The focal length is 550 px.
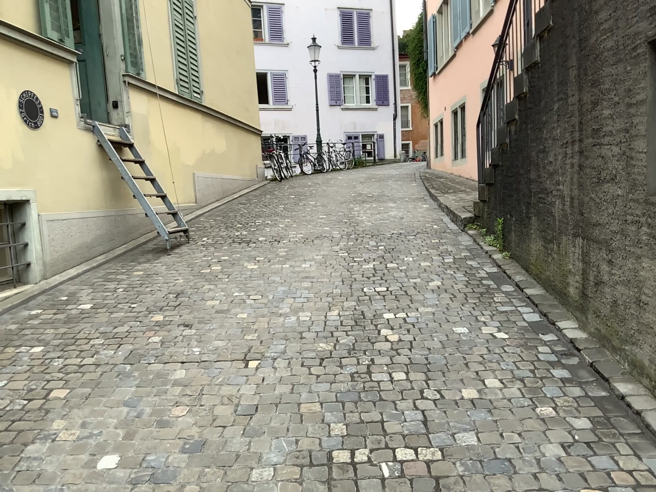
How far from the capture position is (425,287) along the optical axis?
4508 millimetres

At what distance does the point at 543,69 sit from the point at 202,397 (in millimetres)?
3255

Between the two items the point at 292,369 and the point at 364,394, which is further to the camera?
the point at 292,369

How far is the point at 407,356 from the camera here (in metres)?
3.26

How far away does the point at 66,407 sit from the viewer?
2.77m

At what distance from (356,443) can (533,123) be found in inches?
118

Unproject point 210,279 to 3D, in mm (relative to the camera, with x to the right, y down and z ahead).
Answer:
(-1016, 299, 4930)

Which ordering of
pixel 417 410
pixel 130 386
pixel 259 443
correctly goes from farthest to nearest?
1. pixel 130 386
2. pixel 417 410
3. pixel 259 443

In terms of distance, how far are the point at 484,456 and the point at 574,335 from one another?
1492mm

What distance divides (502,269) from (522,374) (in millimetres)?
2017

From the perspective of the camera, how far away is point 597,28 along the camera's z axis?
3.10m

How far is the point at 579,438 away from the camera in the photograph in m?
2.42

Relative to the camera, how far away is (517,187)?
4727 millimetres

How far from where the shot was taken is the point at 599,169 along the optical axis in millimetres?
3117

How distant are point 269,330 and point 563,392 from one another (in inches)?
72.9

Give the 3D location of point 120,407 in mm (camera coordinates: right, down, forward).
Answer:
(-1025, 818, 2766)

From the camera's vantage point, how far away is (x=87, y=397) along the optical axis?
2.88m

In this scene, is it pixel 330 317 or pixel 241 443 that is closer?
pixel 241 443

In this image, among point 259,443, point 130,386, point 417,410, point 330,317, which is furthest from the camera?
point 330,317

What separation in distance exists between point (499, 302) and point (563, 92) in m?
1.55

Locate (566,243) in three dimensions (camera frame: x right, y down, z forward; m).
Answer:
(1.62, -0.02, 3.63)

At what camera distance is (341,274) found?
4914 millimetres
